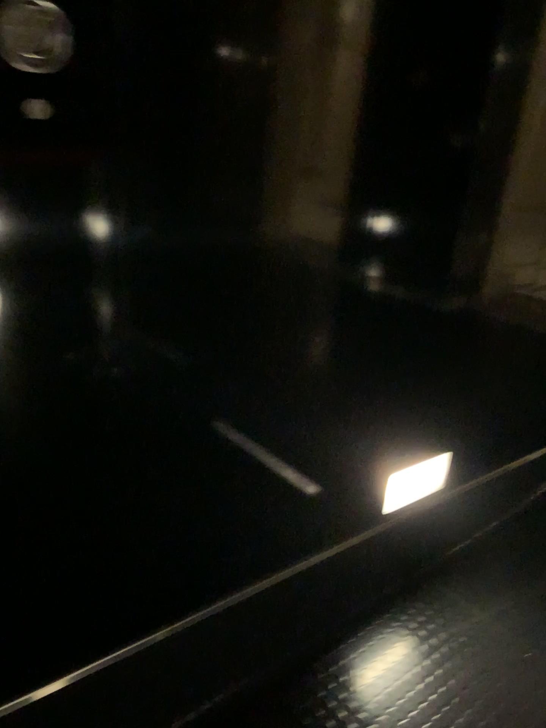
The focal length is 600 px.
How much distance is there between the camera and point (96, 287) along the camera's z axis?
2.69ft

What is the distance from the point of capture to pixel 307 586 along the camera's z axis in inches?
56.7

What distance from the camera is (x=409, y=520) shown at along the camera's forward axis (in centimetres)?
169

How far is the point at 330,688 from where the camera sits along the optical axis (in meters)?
1.36

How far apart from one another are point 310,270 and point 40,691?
85 cm

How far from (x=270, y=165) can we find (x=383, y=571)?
1.19 metres

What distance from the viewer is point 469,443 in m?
1.77

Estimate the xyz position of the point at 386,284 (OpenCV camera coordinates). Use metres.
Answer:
(0.24, -0.15, 1.25)

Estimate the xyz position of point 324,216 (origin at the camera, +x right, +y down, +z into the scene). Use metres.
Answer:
(0.09, -0.25, 1.06)

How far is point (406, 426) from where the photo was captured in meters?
1.50

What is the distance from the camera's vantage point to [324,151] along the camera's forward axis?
100 centimetres

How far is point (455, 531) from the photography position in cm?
189

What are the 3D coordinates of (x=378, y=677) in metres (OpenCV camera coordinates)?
(0.25, 0.75, 1.40)

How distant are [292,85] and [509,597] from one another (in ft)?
4.82

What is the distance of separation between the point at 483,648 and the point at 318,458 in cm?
70

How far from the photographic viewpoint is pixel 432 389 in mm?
1524

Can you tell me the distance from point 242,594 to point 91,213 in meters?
0.87
